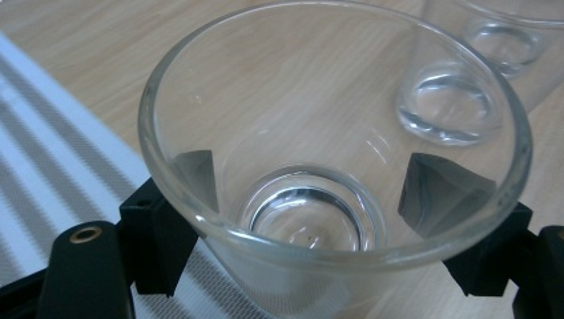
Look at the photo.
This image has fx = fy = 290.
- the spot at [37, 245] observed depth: 0.158m
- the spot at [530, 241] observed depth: 0.067m
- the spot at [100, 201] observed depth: 0.170m
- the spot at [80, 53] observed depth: 0.256m
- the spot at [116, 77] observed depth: 0.233m
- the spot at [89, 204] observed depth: 0.170m
